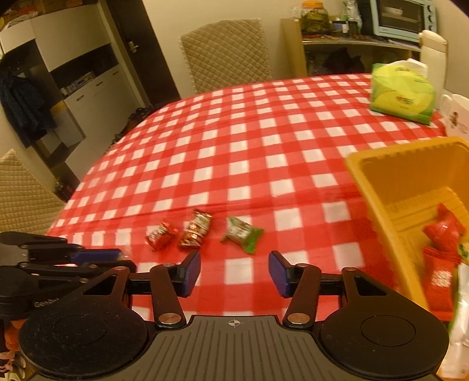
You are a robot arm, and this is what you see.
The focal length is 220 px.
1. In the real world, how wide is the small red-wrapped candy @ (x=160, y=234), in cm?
I'd put it at 2.4 centimeters.
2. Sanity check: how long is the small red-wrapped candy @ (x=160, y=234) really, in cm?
Around 3.6 centimeters long.
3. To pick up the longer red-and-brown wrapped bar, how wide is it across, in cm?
Probably around 2.5 centimeters.
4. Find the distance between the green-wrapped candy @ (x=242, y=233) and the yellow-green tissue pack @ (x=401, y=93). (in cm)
That's roughly 37.5 centimeters.
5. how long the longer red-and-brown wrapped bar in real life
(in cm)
4.4 centimeters or so.
